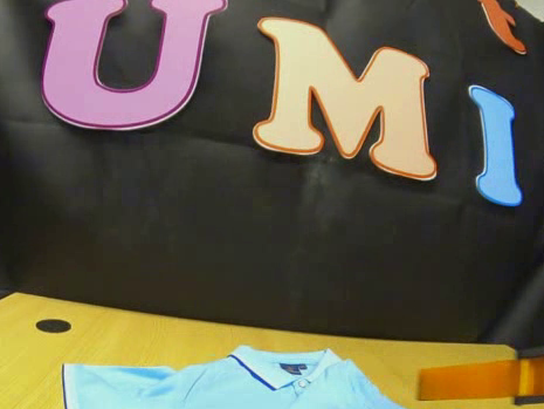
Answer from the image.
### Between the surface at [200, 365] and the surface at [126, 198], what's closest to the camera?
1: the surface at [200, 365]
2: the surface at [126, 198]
1

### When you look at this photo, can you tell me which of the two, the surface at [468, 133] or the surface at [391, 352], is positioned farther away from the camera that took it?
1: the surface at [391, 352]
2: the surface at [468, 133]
2

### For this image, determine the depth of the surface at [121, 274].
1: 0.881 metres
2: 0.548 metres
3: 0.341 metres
2

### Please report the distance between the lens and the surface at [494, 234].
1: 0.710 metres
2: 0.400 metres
1

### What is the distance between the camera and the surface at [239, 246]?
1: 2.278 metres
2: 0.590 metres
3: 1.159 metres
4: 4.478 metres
2

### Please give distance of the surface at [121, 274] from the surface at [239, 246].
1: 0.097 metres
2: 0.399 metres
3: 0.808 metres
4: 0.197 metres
4

